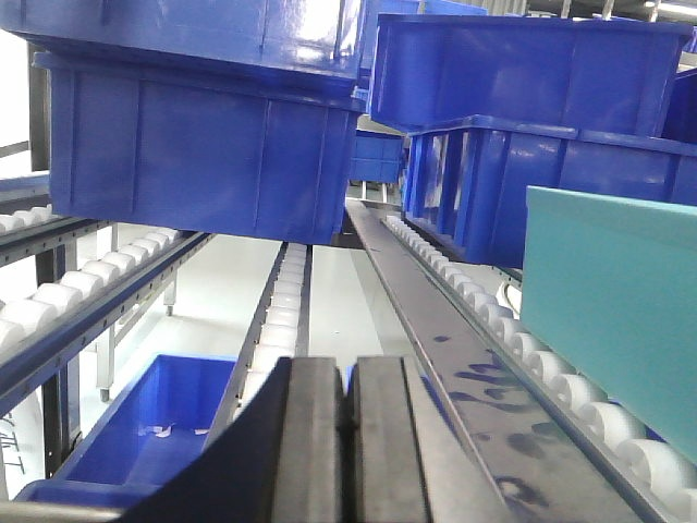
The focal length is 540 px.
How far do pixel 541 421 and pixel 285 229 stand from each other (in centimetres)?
42.0

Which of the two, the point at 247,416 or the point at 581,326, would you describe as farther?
the point at 581,326

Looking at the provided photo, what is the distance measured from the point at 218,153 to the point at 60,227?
0.659ft

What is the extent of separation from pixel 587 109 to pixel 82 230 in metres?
0.716

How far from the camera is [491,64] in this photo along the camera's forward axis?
2.692 feet

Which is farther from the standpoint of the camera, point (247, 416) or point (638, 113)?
point (638, 113)

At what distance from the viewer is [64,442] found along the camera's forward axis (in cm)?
102.9

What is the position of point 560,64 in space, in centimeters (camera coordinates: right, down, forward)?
(33.0, -25.4, 79.9)

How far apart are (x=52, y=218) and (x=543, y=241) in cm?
52.0

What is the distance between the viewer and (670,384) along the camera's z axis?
9.73 inches

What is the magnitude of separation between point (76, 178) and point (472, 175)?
459mm

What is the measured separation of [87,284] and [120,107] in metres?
0.251

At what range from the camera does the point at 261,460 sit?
8.1 centimetres

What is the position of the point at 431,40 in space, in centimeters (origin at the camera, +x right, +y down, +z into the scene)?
(15.0, -30.6, 84.3)

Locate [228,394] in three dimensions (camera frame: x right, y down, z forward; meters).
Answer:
(-0.075, 0.109, 0.376)

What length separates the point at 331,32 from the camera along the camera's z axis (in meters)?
0.503

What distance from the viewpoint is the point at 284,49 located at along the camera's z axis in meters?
0.503

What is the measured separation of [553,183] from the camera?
0.640m

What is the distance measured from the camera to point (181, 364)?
1219 mm

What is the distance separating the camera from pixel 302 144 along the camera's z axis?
1.960 ft

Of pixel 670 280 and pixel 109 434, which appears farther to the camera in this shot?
pixel 109 434

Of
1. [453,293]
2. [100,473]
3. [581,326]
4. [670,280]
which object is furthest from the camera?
[100,473]

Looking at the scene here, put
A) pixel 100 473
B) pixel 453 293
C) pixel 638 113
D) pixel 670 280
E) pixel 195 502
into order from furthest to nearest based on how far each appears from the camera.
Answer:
1. pixel 100 473
2. pixel 638 113
3. pixel 453 293
4. pixel 670 280
5. pixel 195 502
